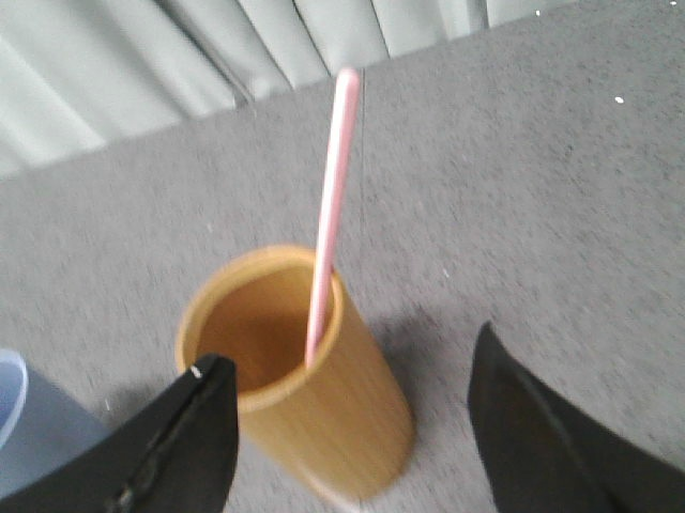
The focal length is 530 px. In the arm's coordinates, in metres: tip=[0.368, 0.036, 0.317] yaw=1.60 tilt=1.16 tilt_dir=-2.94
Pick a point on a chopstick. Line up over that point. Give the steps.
Chopstick: at (328, 213)
Going straight down, the gripper lands: below the picture
Offset right in the picture ≈ -0.021 m
Offset up in the picture ≈ 0.100 m
Picture right, in the arm's axes = (cos(yaw), sin(yaw)) = (cos(1.60), sin(1.60)) = (-0.029, 1.000)
Picture up, in the arm's axes = (-sin(yaw), cos(yaw)) = (-1.000, -0.029)
Move = offset right * picture right + offset up * picture up = -0.021 * (-0.029, 1.000) + 0.100 * (-1.000, -0.029) = (-0.099, -0.024) m
Goal = tip + move = (0.368, 0.036) + (-0.099, -0.024) = (0.269, 0.012) m
Length of the move = sqrt((-0.099)^2 + (-0.024)^2) = 0.102 m
Lined up to begin with (within 0.02 m)? 0.102 >= 0.02, so no
